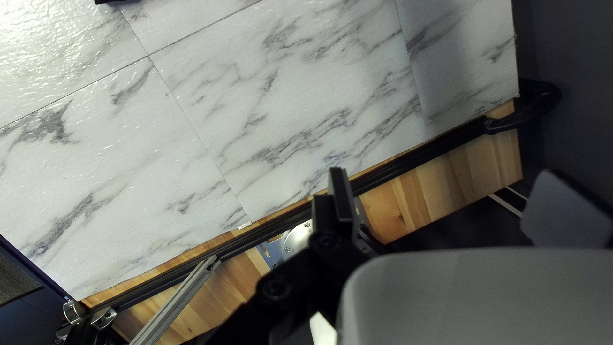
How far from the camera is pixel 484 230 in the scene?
2.838ft

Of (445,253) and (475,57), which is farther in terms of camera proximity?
(475,57)

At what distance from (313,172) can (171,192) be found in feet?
0.689

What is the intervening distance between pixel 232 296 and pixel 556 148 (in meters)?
0.624

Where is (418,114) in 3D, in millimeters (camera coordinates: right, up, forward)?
(182, 90, 503)

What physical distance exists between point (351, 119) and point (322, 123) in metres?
0.044

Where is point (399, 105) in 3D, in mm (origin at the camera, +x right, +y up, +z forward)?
(150, 101, 491)

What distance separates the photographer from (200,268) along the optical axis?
51.9 centimetres

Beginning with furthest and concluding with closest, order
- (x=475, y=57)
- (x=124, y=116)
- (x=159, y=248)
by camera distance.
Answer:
1. (x=159, y=248)
2. (x=475, y=57)
3. (x=124, y=116)

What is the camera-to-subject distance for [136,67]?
0.406 m

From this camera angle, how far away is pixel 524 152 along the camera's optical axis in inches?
23.73

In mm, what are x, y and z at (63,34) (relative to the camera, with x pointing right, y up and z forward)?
(-263, 157, 378)

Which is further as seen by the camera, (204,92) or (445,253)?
(204,92)

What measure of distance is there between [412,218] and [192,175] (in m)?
0.383

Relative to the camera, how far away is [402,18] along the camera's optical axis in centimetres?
43.9

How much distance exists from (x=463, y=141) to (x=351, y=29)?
0.254 meters

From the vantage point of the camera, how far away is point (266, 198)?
51.8 cm

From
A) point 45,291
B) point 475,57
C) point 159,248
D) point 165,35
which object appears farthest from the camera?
point 45,291

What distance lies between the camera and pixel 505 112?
53.0 cm

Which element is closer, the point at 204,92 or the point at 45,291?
the point at 204,92

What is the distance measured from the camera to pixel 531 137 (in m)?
0.594

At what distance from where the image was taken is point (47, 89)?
39.9 centimetres

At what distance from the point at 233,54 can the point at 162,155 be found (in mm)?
166
